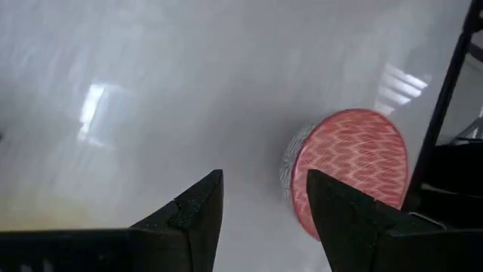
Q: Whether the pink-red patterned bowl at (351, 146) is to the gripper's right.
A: Yep
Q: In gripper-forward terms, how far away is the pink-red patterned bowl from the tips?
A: ~10.5 cm
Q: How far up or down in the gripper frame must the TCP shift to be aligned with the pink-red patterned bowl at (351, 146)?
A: 2.5 cm down
